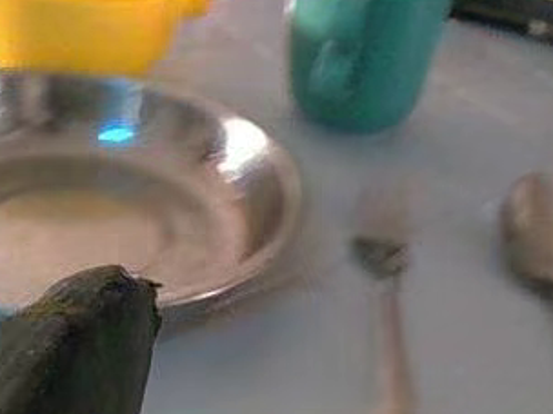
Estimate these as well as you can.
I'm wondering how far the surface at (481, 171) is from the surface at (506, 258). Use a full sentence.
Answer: The distance of the surface at (506, 258) from the surface at (481, 171) is about 0.09 m.
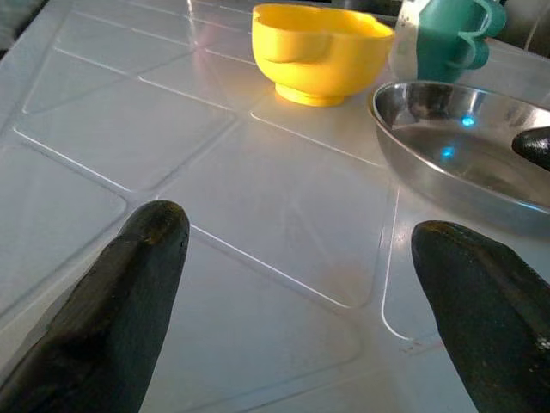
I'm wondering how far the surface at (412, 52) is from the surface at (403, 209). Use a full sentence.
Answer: The distance of the surface at (403, 209) from the surface at (412, 52) is about 0.22 m.
